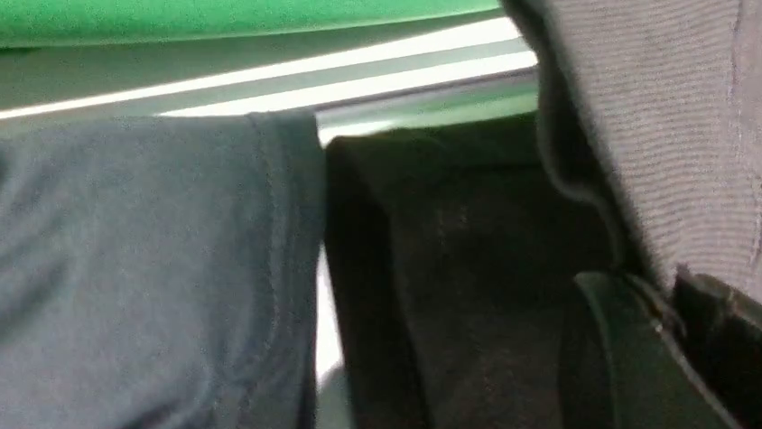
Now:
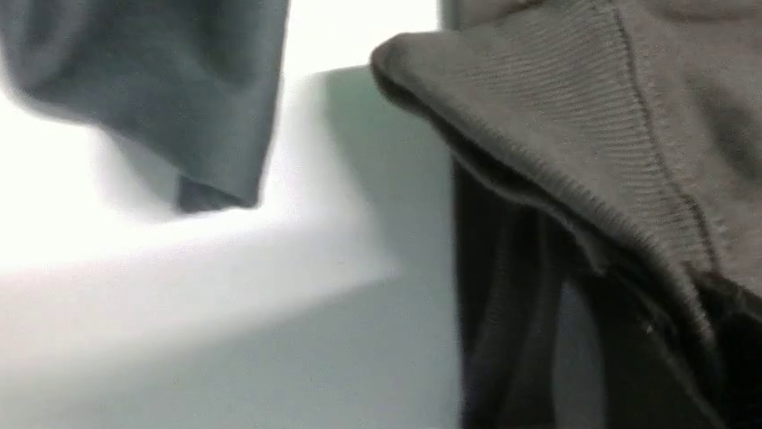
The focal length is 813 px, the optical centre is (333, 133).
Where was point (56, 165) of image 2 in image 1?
out of view
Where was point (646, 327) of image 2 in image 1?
on the gripper
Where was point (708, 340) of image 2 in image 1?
on the gripper
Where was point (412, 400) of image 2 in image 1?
out of view
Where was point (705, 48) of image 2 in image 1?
out of view
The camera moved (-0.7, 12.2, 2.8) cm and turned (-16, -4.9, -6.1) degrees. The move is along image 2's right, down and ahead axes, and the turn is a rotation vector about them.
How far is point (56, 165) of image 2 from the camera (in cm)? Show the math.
Match in image 1: out of view, so can't triangulate
Estimated depth ≈ 16.2 cm
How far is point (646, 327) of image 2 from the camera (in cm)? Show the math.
Match in image 1: it moves with the camera, so can't triangulate
Estimated depth ≈ 9.9 cm
